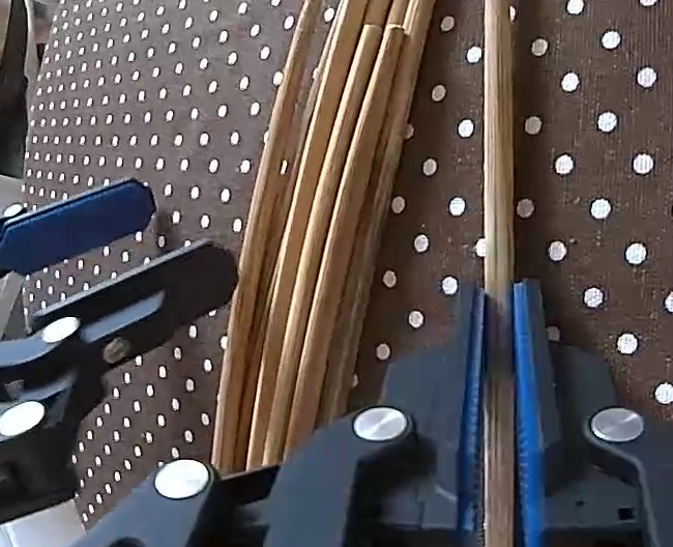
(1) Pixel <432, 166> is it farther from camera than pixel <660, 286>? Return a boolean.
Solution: true
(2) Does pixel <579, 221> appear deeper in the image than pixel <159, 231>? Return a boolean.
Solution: false
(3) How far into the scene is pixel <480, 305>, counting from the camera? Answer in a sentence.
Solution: The distance from the camera to pixel <480, 305> comes out to 115 mm.
